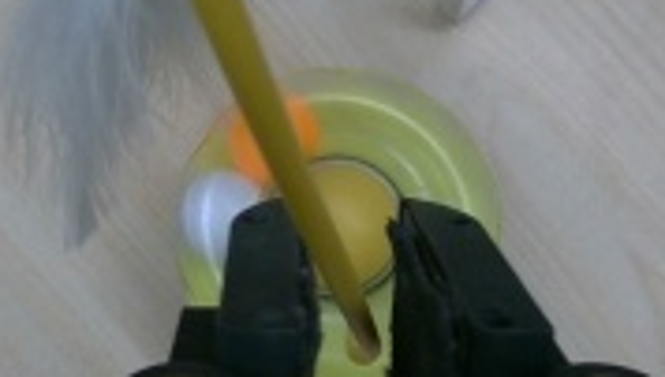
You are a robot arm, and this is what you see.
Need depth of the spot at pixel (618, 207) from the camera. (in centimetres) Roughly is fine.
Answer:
28 cm
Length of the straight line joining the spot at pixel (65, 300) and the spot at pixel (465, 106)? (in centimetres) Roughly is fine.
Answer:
14 cm
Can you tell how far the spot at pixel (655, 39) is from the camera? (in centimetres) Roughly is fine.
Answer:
28 cm
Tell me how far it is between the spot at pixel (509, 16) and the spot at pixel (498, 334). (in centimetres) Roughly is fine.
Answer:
22 cm
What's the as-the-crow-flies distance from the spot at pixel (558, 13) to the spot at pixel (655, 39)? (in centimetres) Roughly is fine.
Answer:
3 cm
